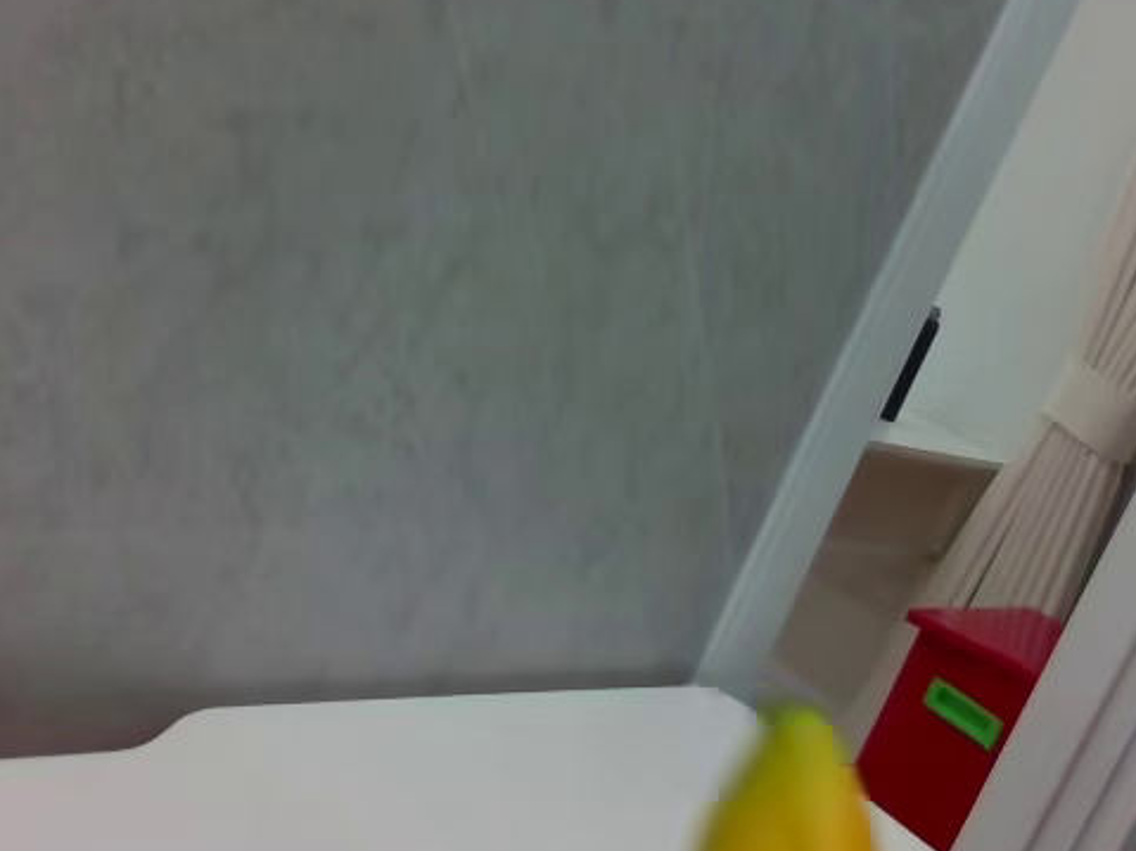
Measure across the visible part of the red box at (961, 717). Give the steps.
True span: about 14.1 cm
Edge pixels: (894, 684), (1005, 739)
Span in pixels = sqrt((1005 - 894)^2 + (739 - 684)^2) = 124 px
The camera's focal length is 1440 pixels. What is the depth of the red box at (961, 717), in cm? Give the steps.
Distance from the camera = focal length * true span / span in pixels = 1440 * 14.1 / 124 = 163.7 cm
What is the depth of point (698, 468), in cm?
76.9
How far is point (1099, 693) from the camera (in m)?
1.557
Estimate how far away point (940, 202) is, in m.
0.811
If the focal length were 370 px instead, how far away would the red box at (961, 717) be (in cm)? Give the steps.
Distance from the camera = focal length * true span / span in pixels = 370 * 14.1 / 124 = 42.1 cm
